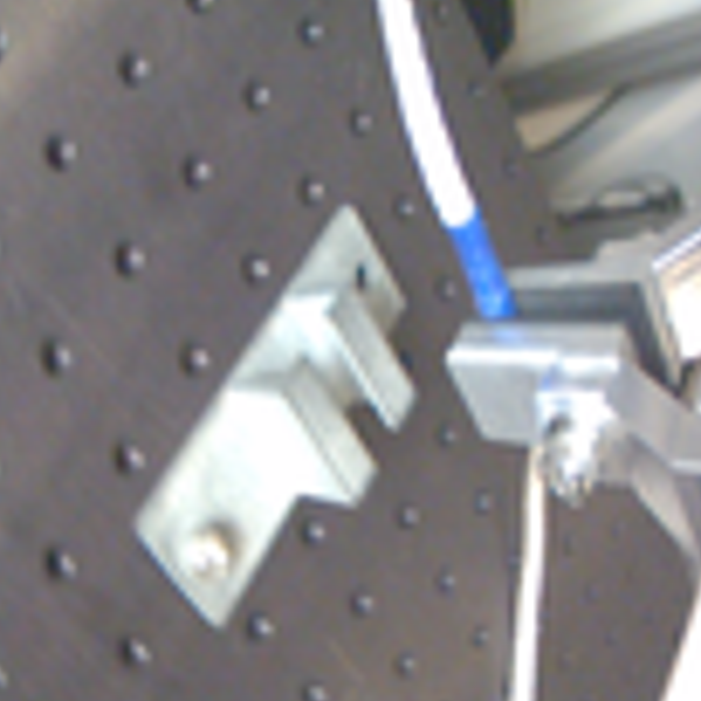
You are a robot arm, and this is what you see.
The distance between the lens and the metal bracket at (278, 429) is 171mm.
The distance between the lens and the point at (127, 195) is 162mm.
The distance between the lens and the point at (24, 257) is 147mm.
The distance between the lens and the point at (134, 347) is 163mm.
The distance between the lens and the point at (147, 120) is 165mm.
